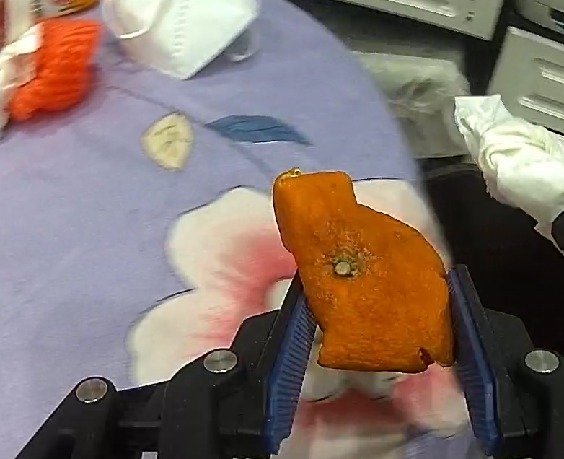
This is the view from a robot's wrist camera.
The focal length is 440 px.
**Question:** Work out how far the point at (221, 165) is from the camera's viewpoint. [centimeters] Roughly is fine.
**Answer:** About 23 cm

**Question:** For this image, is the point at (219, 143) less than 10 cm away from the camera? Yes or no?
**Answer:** No

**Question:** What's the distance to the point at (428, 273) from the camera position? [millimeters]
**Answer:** About 111 mm

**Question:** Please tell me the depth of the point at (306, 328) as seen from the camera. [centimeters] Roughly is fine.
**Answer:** About 11 cm

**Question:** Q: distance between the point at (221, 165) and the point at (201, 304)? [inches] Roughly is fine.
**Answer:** About 3 in

